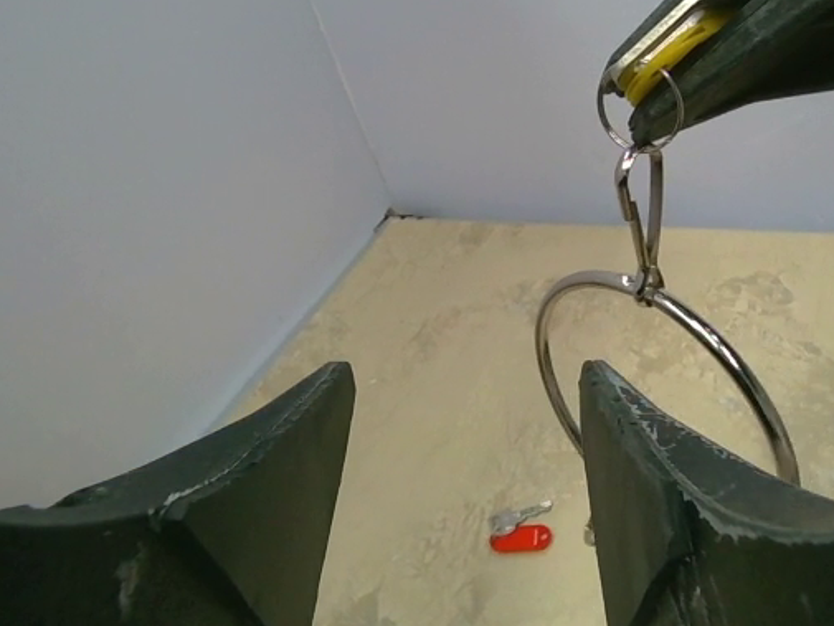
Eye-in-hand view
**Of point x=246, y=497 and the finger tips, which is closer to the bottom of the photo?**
point x=246, y=497

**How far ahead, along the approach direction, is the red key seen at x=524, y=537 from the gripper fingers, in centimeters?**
9.8 centimeters

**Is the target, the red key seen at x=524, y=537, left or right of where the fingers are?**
right

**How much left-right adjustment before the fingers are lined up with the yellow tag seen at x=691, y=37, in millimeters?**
42 millimeters right

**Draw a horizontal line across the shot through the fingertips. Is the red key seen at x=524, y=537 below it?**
yes

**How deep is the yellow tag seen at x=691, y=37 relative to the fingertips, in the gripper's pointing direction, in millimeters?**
26 millimeters

